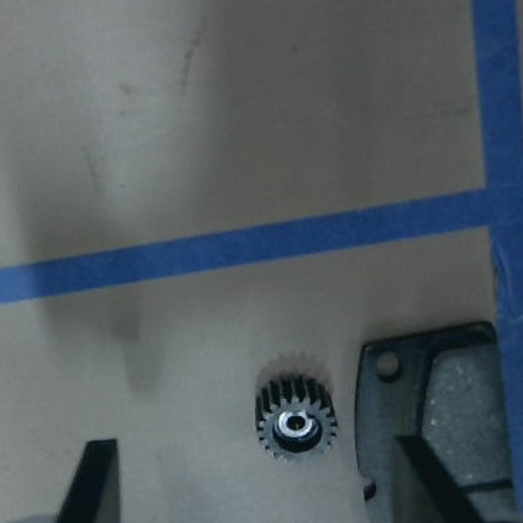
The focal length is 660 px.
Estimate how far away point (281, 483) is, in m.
0.194
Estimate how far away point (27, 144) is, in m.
0.164
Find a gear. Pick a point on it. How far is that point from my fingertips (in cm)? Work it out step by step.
Where the fingertips would meet: at (253, 469), depth ≈ 16.0 cm
Gear: at (294, 411), depth ≈ 17.7 cm
Ahead = object depth - fingertip depth = 17.7 - 16.0 = 1.7 cm
Right of the fingertips ≈ 1.2 cm
Down from the fingertips ≈ -0.9 cm
Straight-line distance = √(ahead² + right² + down²) = √(1.7² + 1.2² + (-0.9)²) = 2.3 cm
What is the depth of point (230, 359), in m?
0.181
